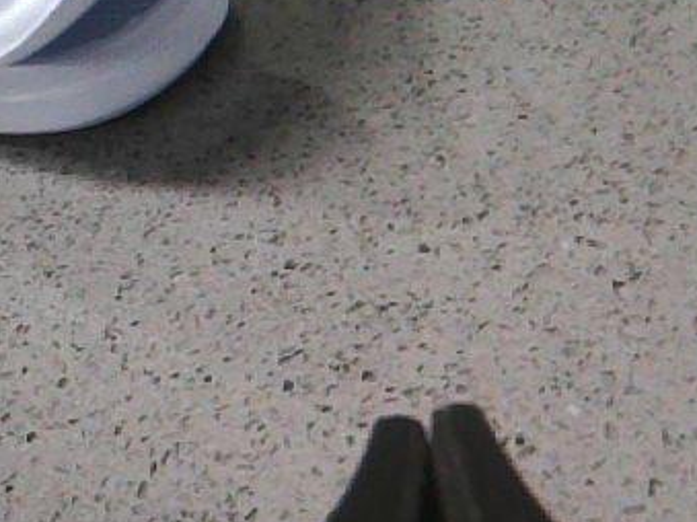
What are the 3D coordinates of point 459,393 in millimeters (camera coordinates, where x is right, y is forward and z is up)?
(22, 200, -26)

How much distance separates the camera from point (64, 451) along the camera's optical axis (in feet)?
0.722

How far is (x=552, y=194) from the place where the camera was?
226 mm

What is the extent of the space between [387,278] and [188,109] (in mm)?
91

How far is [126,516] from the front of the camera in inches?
8.08

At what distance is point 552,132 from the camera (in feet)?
0.782

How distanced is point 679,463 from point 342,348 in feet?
0.241

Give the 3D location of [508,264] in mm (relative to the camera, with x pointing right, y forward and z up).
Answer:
(35, 217, -1)

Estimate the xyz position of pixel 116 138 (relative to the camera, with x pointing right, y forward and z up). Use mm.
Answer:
(-64, 284, 34)

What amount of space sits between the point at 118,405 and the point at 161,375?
0.035 ft

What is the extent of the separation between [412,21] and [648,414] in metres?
0.141

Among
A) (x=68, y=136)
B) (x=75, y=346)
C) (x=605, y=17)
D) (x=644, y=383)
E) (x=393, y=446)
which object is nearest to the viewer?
(x=393, y=446)

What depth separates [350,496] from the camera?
95mm

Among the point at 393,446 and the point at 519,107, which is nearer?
the point at 393,446

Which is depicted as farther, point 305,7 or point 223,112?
point 305,7

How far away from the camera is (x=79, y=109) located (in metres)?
0.266

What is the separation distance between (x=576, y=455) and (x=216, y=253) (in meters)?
0.102

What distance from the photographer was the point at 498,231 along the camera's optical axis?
224 mm

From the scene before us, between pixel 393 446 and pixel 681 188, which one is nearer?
pixel 393 446

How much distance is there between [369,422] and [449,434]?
0.320 ft

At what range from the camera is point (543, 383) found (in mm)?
196

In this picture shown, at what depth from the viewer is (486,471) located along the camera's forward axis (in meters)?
0.098

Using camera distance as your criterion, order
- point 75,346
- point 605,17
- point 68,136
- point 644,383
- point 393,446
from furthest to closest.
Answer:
point 68,136 → point 605,17 → point 75,346 → point 644,383 → point 393,446
